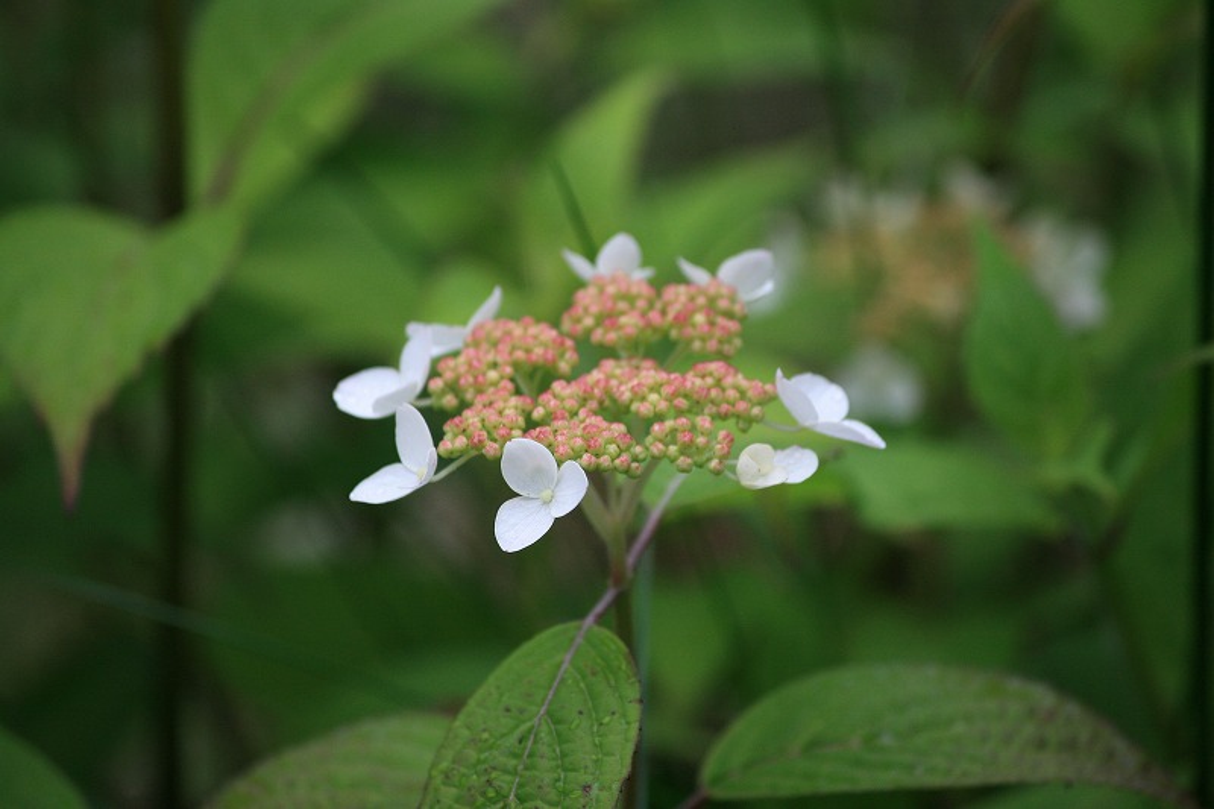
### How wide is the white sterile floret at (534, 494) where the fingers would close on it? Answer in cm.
It measures about 1.9 cm.

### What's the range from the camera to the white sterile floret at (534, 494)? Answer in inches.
Its depth is about 12.4 in.

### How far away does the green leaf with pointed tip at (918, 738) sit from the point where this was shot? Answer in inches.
13.7 in, roughly.

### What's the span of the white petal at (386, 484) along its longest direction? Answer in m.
I make the white petal at (386, 484) about 0.013 m.

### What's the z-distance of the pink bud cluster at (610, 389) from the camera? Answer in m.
I'd estimate 0.330 m.

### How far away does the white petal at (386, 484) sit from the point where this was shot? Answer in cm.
Looks like 32.6 cm.

